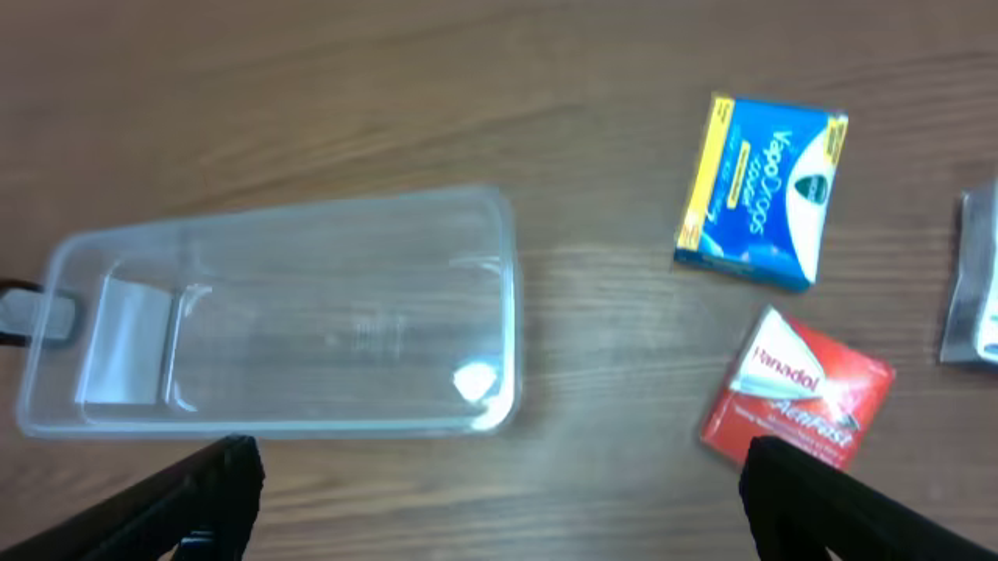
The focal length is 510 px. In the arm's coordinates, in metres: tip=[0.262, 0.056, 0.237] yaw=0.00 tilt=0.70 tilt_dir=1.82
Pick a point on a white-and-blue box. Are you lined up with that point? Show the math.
White-and-blue box: at (760, 192)
Spot straight below the gripper: (571, 423)
Offset right in the image ≈ 0.121 m
Offset up in the image ≈ 0.140 m
Image right, in the arm's axes = (cos(yaw), sin(yaw)) = (cos(0.00), sin(0.00)) = (1.000, 0.000)
Image up, in the arm's axes = (-sin(yaw), cos(yaw)) = (0.000, 1.000)
Move = offset right · image right + offset up · image up = 0.121 · (1.000, 0.000) + 0.140 · (0.000, 1.000) = (0.121, 0.140) m
Target = tip + move = (0.262, 0.056) + (0.121, 0.140) = (0.383, 0.196) m
Distance to move = √(0.121² + 0.140²) = 0.185 m
Lined up (within 0.02 m)? 0.185 ≥ 0.02, so no
